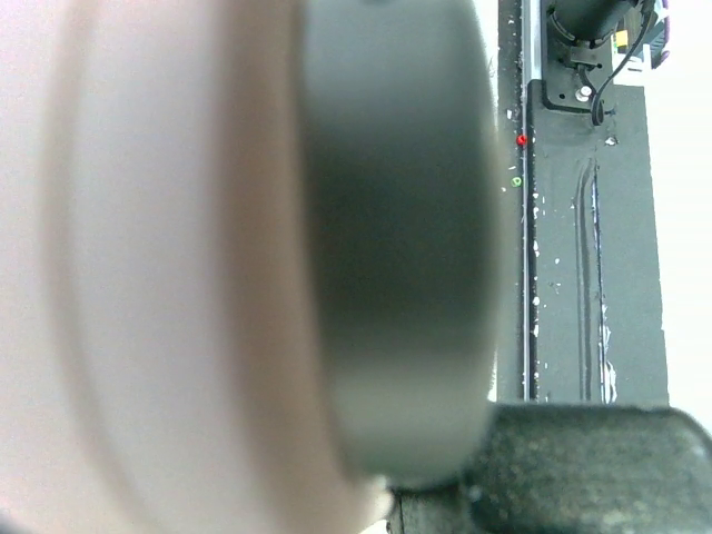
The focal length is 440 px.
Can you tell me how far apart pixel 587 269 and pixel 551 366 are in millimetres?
96

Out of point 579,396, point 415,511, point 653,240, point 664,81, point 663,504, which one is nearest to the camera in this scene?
point 663,504

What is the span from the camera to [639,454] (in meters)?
0.03

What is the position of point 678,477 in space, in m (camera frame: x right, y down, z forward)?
(0.023, 0.015, 0.031)

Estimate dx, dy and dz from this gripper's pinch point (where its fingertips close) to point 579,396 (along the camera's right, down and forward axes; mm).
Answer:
(192, 88, 219)

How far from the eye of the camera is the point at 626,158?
417mm

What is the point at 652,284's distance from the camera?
39.2 cm

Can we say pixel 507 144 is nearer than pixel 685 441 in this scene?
No

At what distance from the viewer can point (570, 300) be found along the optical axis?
1.265 ft

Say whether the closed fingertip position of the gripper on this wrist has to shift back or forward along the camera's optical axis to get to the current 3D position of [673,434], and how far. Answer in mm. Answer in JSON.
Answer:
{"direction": "back", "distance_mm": 116}

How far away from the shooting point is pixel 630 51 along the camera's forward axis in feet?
1.45

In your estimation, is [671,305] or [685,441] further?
[671,305]

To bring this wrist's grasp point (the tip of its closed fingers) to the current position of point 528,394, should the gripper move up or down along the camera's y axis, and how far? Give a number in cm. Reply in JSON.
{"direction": "down", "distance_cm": 8.6}

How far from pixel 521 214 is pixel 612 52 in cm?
20.2

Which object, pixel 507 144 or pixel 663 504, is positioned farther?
pixel 507 144

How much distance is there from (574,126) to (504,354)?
0.23m

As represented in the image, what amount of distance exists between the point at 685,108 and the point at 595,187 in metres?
0.14

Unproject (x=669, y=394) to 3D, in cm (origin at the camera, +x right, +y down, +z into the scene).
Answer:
(27.2, 10.8, 37.4)

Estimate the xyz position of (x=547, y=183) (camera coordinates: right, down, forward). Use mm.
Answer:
(180, -83, 408)

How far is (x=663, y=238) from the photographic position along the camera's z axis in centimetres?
40.5

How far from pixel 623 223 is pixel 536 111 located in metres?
0.14

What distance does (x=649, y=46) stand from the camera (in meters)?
0.45

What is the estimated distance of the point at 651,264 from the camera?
396 mm

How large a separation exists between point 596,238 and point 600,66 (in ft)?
0.59

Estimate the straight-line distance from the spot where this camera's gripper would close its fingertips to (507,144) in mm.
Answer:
345

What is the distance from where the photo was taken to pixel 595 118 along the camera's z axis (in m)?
0.42

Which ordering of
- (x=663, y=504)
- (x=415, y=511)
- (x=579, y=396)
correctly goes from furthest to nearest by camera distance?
(x=579, y=396)
(x=415, y=511)
(x=663, y=504)
